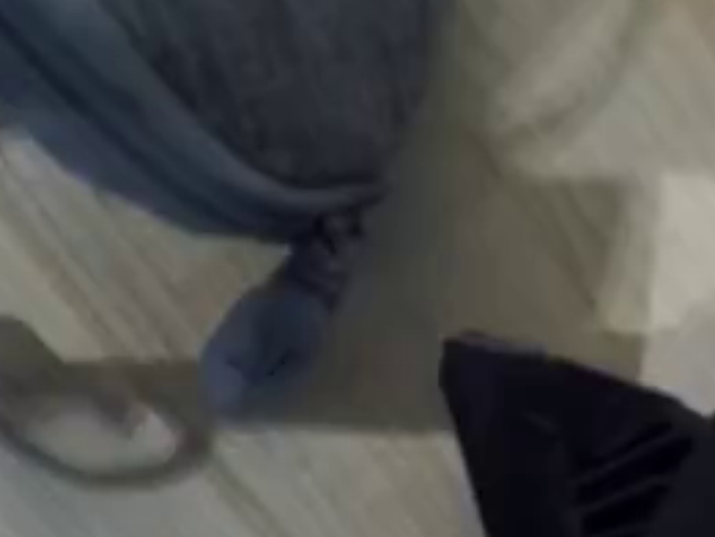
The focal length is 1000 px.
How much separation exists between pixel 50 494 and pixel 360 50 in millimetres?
134

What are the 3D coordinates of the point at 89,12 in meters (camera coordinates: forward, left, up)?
(0.112, 0.030, 0.029)

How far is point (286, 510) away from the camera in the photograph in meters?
0.23

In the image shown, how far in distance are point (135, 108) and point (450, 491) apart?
137mm

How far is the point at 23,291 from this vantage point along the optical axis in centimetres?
21.4

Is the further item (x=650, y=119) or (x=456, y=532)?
(x=456, y=532)

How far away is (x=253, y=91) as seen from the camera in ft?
0.42

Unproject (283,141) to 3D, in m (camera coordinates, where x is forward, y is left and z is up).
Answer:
(0.135, 0.010, 0.017)

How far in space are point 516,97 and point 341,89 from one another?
7.0cm

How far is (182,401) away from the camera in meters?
0.22

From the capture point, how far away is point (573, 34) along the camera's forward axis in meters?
0.20

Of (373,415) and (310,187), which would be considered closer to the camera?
(310,187)

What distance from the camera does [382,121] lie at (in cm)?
15.7

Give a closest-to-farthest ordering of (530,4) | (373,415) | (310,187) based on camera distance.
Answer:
(310,187) → (530,4) → (373,415)

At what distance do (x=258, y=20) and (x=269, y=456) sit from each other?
0.394 ft

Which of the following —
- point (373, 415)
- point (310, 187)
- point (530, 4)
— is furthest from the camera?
point (373, 415)

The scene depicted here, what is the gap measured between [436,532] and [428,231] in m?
0.07

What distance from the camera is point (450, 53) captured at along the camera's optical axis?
20.4 centimetres

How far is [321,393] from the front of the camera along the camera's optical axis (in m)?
0.22

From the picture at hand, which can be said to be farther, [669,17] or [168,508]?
[168,508]

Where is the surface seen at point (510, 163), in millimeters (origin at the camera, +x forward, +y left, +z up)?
(210, -30, 21)

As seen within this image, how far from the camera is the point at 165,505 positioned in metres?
0.23

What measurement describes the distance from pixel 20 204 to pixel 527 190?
106 millimetres
